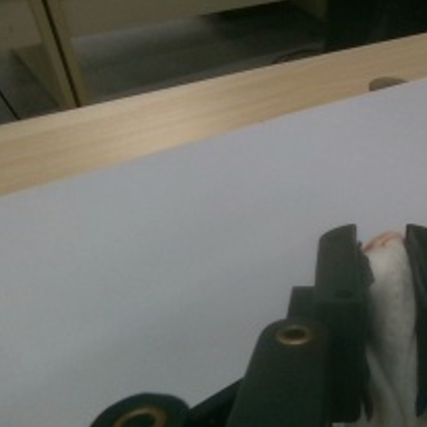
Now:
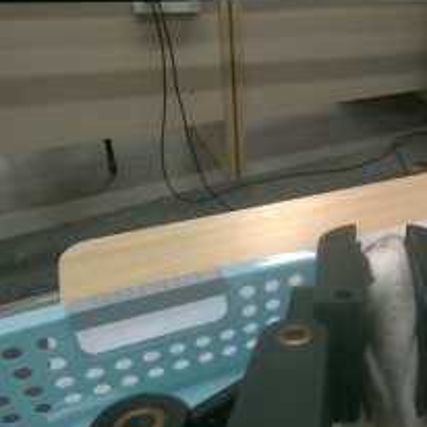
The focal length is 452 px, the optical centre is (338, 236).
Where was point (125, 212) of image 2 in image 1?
out of view
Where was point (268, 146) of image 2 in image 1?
[121, 76]
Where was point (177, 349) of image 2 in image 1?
out of view
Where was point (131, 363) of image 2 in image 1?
out of view
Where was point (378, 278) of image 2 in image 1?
moved
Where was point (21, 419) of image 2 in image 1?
out of view
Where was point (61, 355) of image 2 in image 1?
out of view
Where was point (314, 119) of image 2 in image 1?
[179, 40]
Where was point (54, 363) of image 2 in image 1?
out of view
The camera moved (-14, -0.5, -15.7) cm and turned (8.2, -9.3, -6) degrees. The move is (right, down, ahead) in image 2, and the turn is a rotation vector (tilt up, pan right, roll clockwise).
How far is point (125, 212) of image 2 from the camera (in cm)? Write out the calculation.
Match in image 1: out of view, so can't triangulate
Estimated depth ≈ 141.8 cm
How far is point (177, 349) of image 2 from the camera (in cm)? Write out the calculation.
Match in image 1: out of view, so can't triangulate
Estimated depth ≈ 26.8 cm
